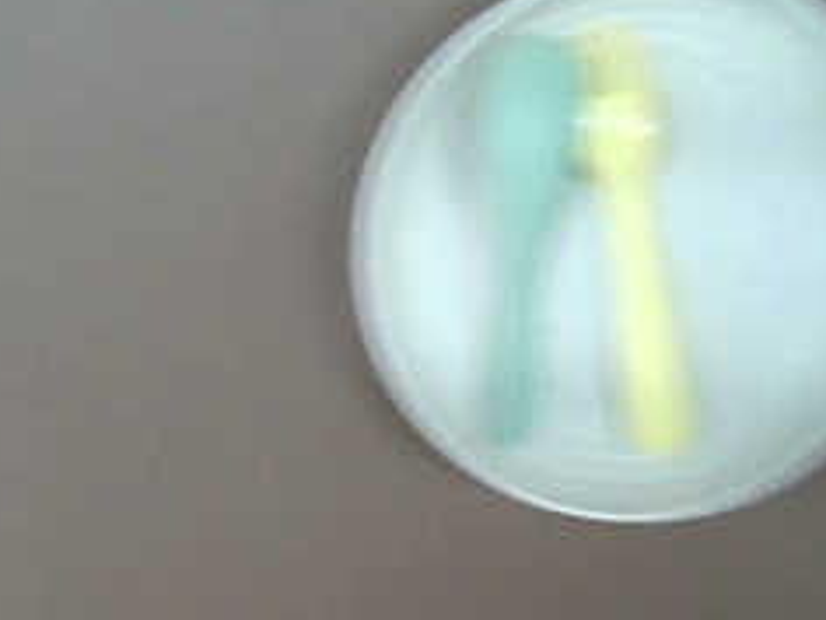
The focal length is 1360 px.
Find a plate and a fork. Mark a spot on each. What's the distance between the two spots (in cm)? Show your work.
Plate: at (799, 173), depth ≈ 48.2 cm
Fork: at (621, 113), depth ≈ 47.7 cm
Offset in the image plane ≈ 6.8 cm
Depth offset = 48.2 - 47.7 = 0.5 cm
Total distance = sqrt(offset in the image plane^2 + depth offset^2) = sqrt(6.8^2 + 0.5^2) = 6.8 cm
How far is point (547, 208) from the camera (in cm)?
48.9
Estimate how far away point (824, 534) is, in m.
0.528
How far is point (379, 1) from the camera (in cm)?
47.9
